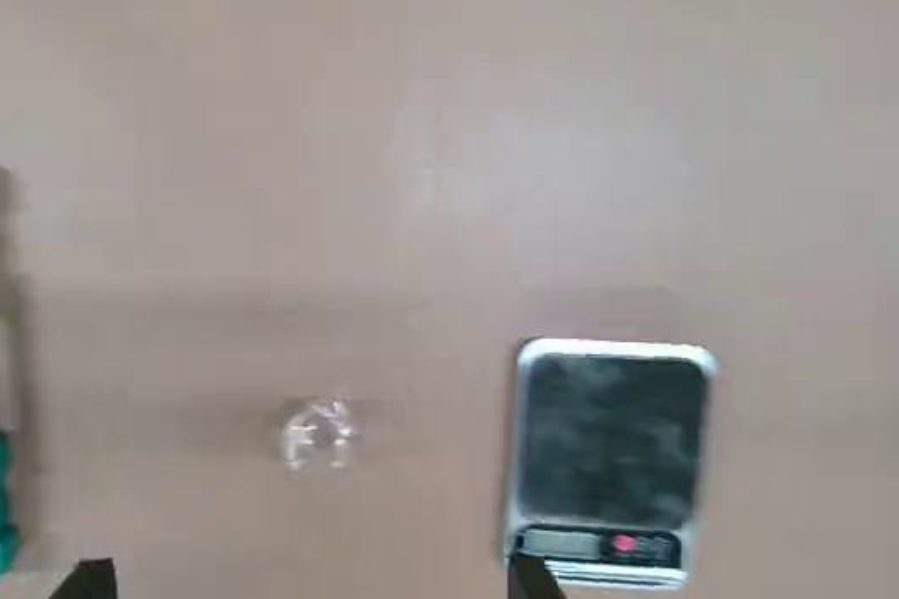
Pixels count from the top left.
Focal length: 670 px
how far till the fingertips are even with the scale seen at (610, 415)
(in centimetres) 34.9 cm
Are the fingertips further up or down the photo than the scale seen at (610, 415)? down
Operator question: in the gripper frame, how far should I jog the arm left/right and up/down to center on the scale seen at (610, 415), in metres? right by 0.203 m; down by 0.053 m
